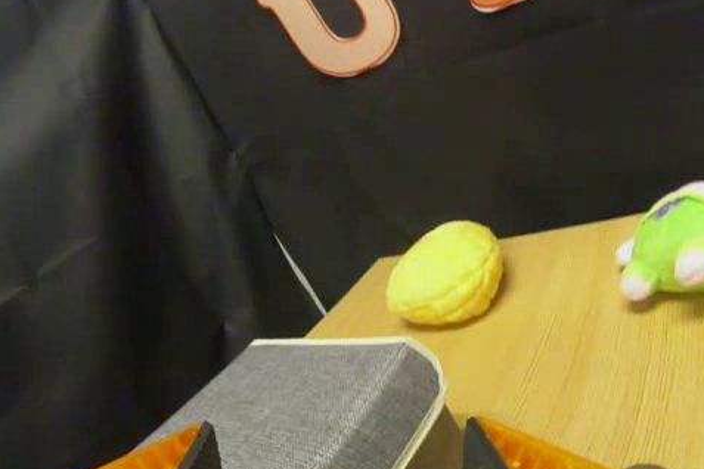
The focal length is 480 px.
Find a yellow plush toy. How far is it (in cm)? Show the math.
Position in the image: (447, 276)
Edge pixels: (391, 273), (501, 273)
Size in pixels = 501 - 391 = 110 px
Physical size ~ 14.2 cm
Distance = focal length * physical size / size in pixels = 480 * 14.2 / 110 = 62.0 cm
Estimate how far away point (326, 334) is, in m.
0.79
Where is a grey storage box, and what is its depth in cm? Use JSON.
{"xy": [322, 409], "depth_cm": 29.8}
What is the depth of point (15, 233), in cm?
86.6
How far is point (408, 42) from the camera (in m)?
0.80
